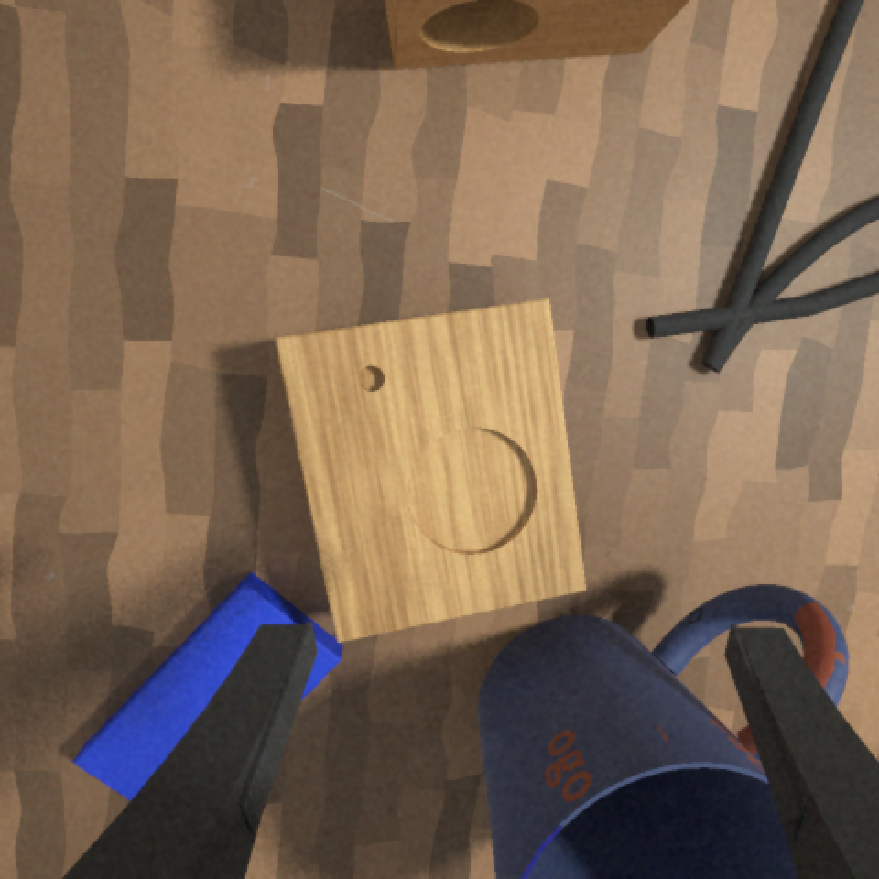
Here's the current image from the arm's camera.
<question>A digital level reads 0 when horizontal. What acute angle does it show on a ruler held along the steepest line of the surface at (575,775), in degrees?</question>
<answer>87</answer>
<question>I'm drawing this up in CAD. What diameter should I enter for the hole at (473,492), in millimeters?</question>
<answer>34</answer>
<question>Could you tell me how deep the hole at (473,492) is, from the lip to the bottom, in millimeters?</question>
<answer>3</answer>
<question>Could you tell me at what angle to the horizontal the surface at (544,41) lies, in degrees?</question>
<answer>90</answer>
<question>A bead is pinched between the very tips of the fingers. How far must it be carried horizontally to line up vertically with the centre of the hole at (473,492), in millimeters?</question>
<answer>4</answer>
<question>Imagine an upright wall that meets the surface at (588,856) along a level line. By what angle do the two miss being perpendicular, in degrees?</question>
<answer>86</answer>
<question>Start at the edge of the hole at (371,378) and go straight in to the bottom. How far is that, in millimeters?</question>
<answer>4</answer>
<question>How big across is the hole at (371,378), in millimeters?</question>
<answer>6</answer>
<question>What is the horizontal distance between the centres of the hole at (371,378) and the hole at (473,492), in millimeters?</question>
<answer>39</answer>
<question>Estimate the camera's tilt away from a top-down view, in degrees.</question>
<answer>10</answer>
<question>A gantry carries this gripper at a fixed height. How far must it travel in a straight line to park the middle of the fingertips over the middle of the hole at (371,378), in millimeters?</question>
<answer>37</answer>
